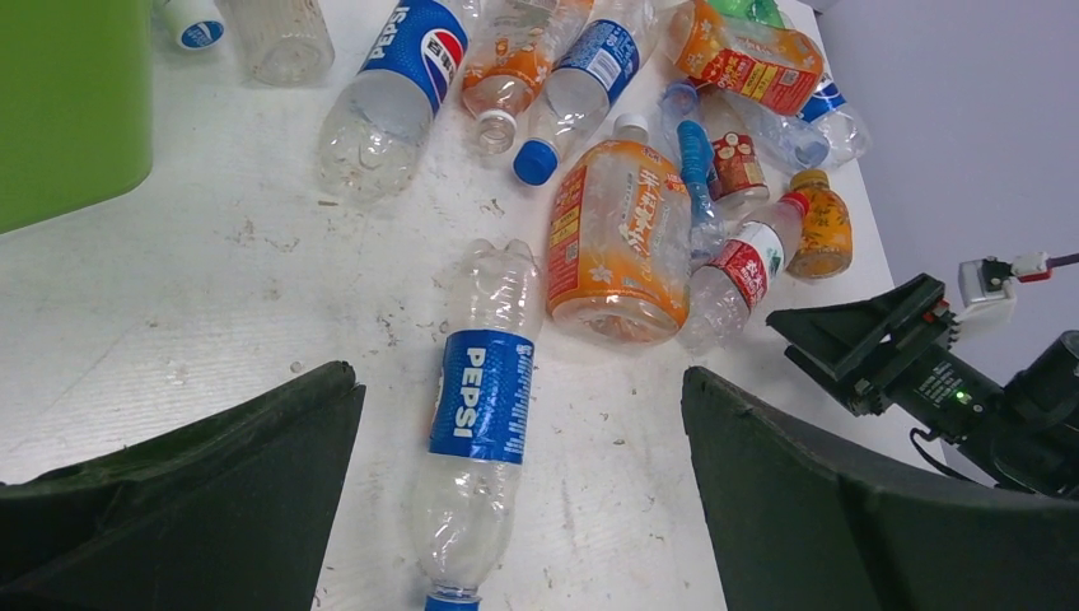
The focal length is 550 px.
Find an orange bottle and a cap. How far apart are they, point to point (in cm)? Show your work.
Orange bottle: at (822, 260), depth ~ 57.6 cm
Cap: at (537, 158), depth ~ 40.7 cm
Difference in the image plane ~ 30.6 cm
Depth difference = 57.6 - 40.7 = 16.9 cm
Straight-line distance = sqrt(difference in the image plane**2 + depth difference**2) = sqrt(30.6**2 + 16.9**2) = 35.0 cm
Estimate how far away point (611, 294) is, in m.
0.375
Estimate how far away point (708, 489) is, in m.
0.126
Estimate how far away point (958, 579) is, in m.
0.053
